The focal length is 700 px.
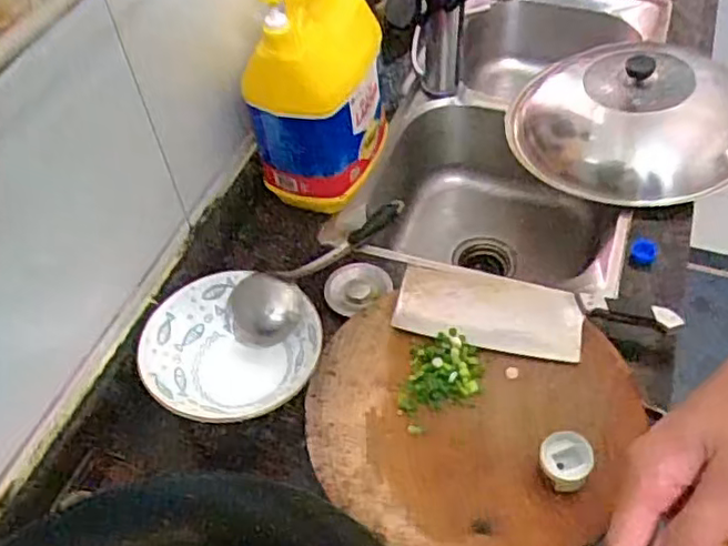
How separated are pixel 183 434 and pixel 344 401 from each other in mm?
182

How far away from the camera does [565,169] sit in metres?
1.043

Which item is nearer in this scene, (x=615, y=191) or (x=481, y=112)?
(x=615, y=191)

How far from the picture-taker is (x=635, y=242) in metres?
0.910

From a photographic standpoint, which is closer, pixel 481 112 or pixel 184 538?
pixel 184 538

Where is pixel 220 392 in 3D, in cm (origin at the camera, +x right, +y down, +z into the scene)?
(-16.0, 13.4, 79.3)

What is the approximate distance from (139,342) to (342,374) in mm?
225

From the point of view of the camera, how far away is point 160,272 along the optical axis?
2.778ft

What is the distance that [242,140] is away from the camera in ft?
3.057

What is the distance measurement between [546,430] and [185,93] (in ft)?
1.843

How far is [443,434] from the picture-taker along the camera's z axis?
2.321 ft

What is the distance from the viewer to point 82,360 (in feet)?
2.561

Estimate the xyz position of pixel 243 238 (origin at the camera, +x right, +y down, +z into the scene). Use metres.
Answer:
(-0.157, -0.045, 0.935)

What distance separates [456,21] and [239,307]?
592 millimetres

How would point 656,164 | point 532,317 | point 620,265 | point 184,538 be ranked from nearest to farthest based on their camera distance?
point 184,538
point 532,317
point 620,265
point 656,164

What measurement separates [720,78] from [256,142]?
0.765m

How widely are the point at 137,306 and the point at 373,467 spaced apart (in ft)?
1.123

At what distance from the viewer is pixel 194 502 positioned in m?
0.745

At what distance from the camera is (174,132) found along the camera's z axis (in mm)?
852

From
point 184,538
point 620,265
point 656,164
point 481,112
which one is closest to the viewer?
point 184,538

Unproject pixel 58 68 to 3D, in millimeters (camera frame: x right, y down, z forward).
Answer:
(-276, -185, 663)

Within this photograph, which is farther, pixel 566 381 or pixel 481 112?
pixel 481 112

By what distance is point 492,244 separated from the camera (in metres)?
1.223
